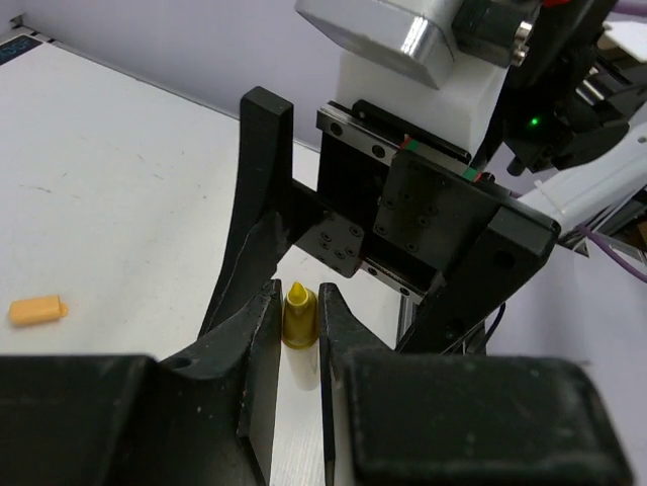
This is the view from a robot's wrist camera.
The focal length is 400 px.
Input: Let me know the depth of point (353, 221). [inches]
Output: approx. 7.3 inches
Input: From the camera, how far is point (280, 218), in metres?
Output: approx. 0.191 metres
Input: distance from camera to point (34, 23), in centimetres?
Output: approx. 68.4 centimetres
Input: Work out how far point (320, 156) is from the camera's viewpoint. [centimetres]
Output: approx. 18.5 centimetres
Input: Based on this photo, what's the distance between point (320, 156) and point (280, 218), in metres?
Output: approx. 0.035 metres
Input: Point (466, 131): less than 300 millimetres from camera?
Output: yes
